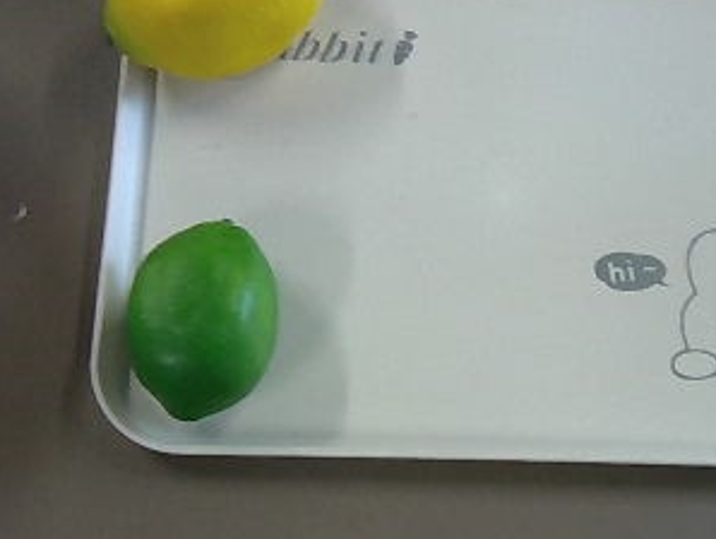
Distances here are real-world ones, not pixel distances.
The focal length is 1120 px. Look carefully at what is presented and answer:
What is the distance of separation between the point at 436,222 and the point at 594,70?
9.6cm

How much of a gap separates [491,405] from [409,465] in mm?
38

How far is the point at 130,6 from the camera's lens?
0.426 meters

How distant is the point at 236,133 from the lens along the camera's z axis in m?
0.461

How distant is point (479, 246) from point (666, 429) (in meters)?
0.102

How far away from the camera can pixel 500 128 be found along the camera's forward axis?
45.8cm

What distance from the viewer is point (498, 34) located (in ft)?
1.552

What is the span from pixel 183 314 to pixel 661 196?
19.7cm

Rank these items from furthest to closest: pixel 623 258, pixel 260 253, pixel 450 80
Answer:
pixel 450 80 > pixel 623 258 > pixel 260 253

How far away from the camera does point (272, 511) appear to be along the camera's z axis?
0.408 meters

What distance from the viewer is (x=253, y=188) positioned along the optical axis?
0.452 metres

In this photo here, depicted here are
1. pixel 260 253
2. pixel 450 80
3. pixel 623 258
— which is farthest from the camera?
pixel 450 80

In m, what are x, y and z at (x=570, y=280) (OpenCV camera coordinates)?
(0.084, 0.004, 0.435)

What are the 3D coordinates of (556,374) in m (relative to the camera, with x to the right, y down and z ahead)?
(0.076, 0.040, 0.422)

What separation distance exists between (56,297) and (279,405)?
96 mm

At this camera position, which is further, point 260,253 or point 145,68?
point 145,68

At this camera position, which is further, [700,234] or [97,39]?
[97,39]

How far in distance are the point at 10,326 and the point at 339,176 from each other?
5.43 inches

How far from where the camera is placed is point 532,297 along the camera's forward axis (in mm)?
433

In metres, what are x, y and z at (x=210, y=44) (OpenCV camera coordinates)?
(-0.055, -0.084, 0.433)

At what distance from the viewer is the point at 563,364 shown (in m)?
0.423

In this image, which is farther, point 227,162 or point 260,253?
point 227,162

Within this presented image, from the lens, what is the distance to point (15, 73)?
473 millimetres
